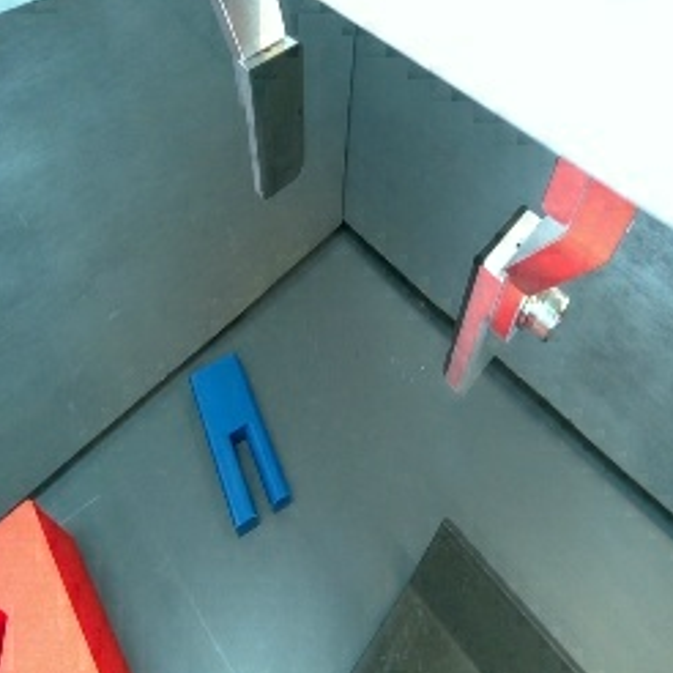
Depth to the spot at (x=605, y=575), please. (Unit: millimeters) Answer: 271 millimeters
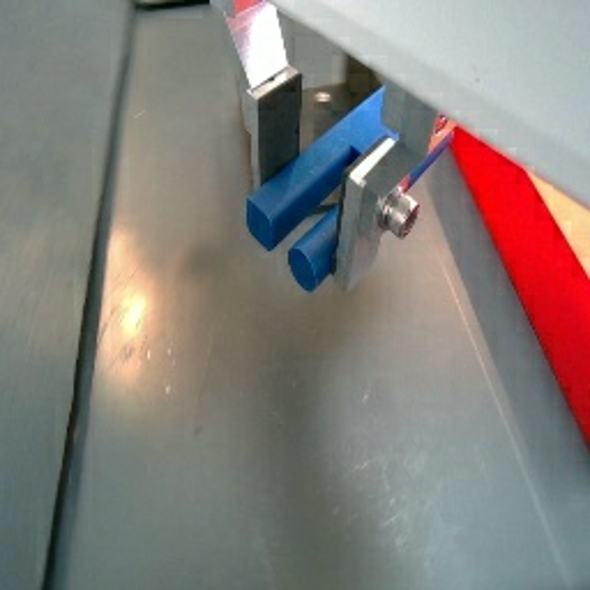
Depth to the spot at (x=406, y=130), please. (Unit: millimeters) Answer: 107 millimeters
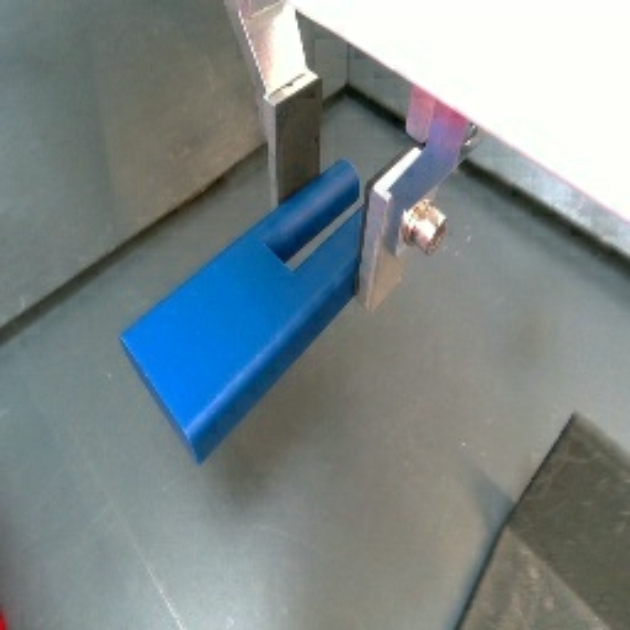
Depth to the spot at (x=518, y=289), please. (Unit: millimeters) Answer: 213 millimeters
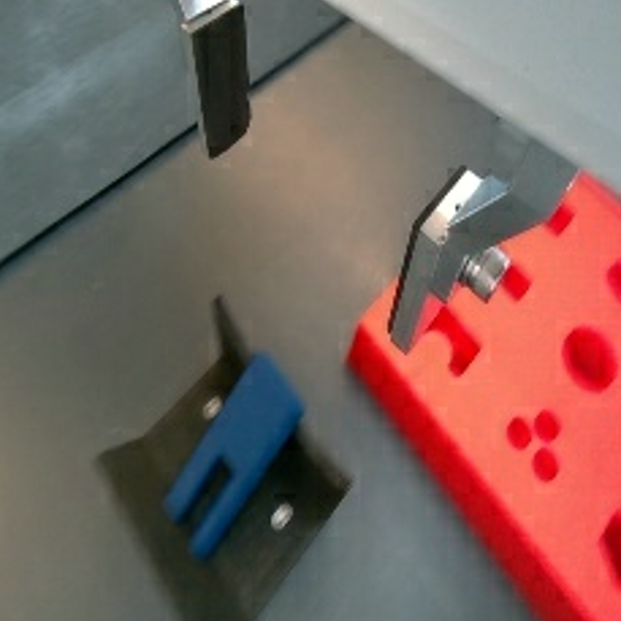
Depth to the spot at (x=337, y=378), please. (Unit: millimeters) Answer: 337 millimeters
